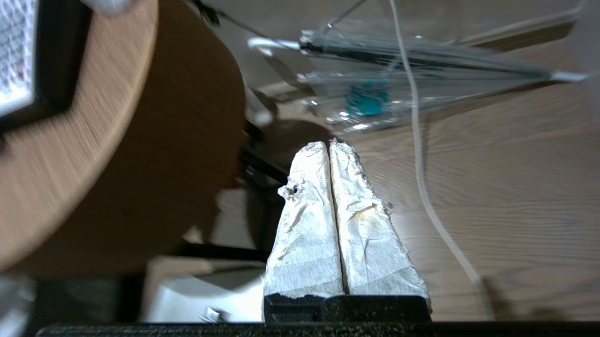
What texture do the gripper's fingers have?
Wrinkled and torn
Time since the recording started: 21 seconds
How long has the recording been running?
The recording has been running for 21 seconds.
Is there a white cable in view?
Yes, there is.
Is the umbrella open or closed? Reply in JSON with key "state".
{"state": "closed"}
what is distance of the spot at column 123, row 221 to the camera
The spot at column 123, row 221 has a depth from the camera of 28.4 cm.
